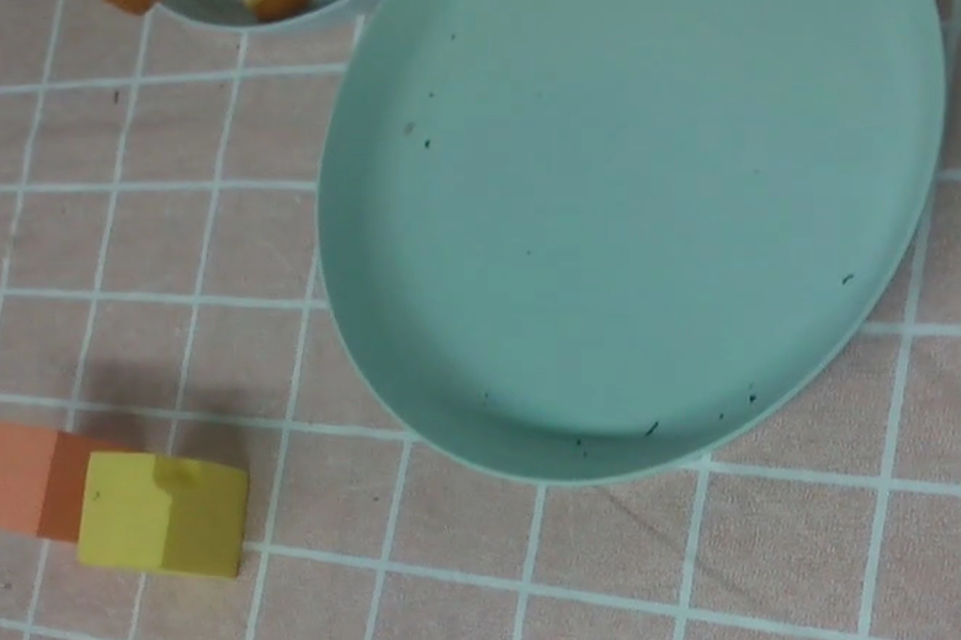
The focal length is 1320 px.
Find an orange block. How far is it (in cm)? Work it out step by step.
Location: (28, 479)
Endpoints: (36, 535), (58, 431)
Size in pixels = √((58 − 36)² + (535 − 431)²) = 106 px
True size ≈ 3.4 cm
Distance = focal length × true size / size in pixels = 1320 × 3.4 / 106 = 42.3 cm
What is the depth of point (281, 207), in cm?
43.6
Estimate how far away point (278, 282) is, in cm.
43.2
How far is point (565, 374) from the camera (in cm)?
37.5
